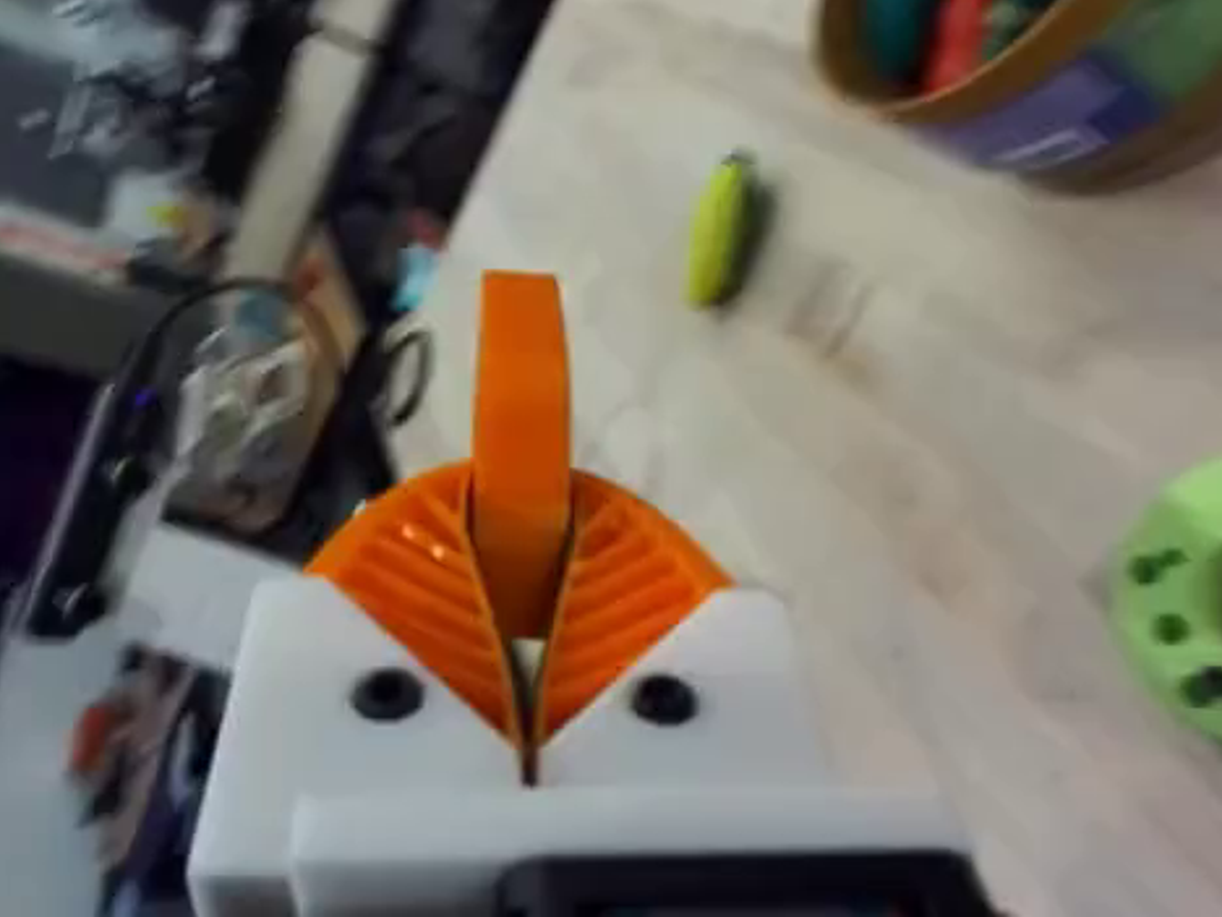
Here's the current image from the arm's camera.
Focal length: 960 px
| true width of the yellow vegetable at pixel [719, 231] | 0.044 metres |
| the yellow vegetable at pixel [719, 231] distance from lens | 0.538 metres |
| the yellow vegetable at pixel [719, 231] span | 0.092 metres |
